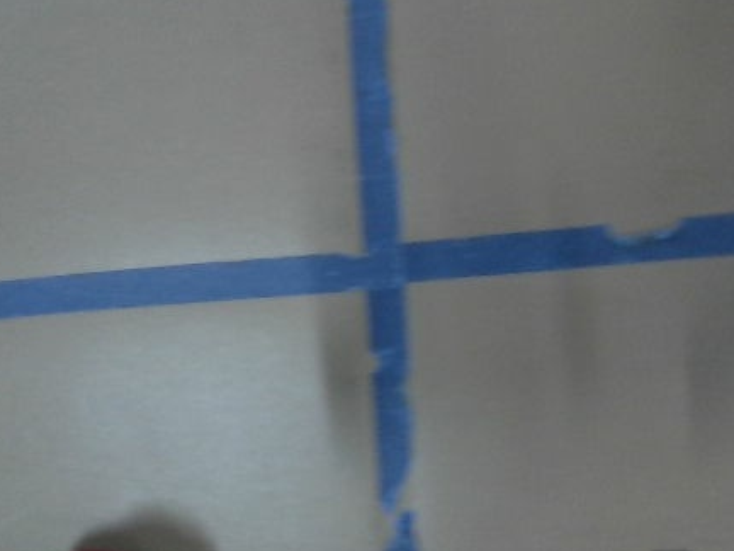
As far as I can tell, the point at (323, 458) is 9 inches from the camera.
In camera coordinates, the point at (724, 230) has a depth of 8 inches.
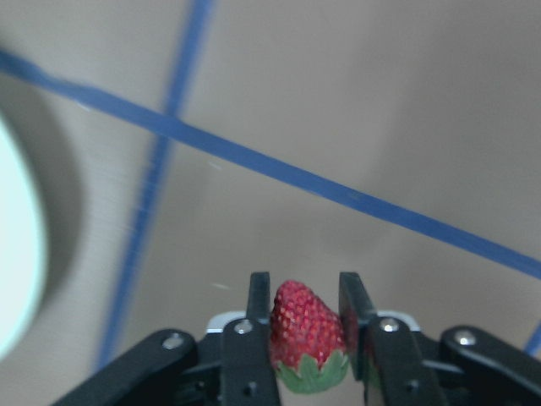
As far as I can tell, the point at (360, 298) is 5 inches from the camera.
In camera coordinates, the point at (437, 25) has a depth of 7 inches.
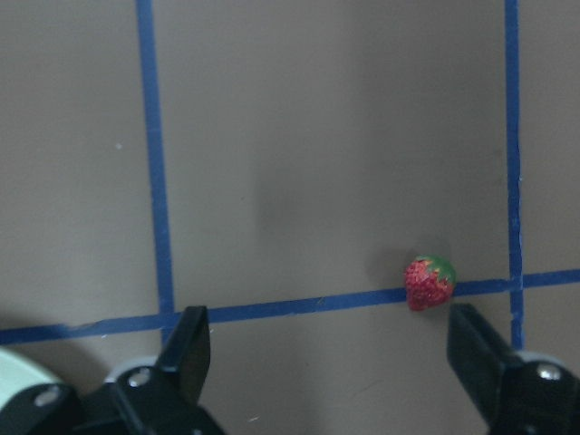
As far as I can tell, the point at (542, 246) is 12 inches from the camera.
In camera coordinates, the point at (505, 392) has a depth of 4 inches.
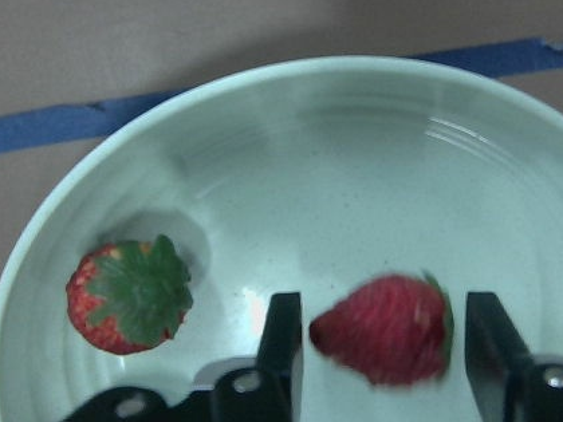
As far as I can tell, the point at (386, 334) is 6 inches from the camera.
In camera coordinates, the point at (178, 312) has a depth of 7 inches.
